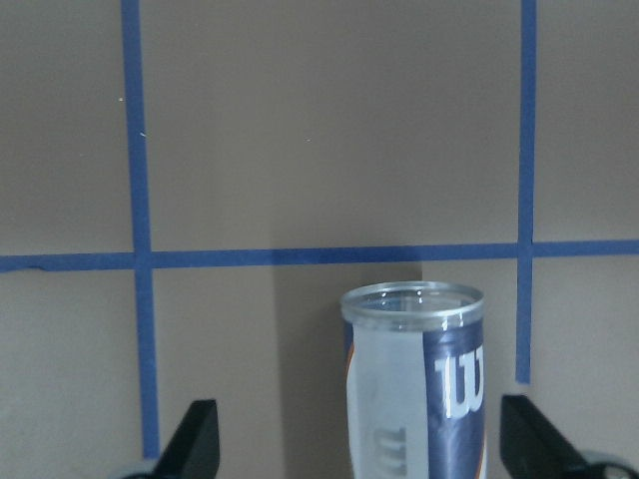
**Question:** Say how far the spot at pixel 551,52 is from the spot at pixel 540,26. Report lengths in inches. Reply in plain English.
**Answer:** Straight line: 0.7 inches.

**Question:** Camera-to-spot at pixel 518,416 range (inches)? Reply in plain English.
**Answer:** Estimated at 5.2 inches.

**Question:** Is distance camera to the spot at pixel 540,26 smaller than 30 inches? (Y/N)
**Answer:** Y

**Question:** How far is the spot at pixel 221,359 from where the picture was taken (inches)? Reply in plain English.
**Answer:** Close to 11.0 inches.

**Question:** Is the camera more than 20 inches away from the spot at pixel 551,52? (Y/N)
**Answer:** N

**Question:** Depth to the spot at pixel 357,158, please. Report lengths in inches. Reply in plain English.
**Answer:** It's about 11.1 inches away.

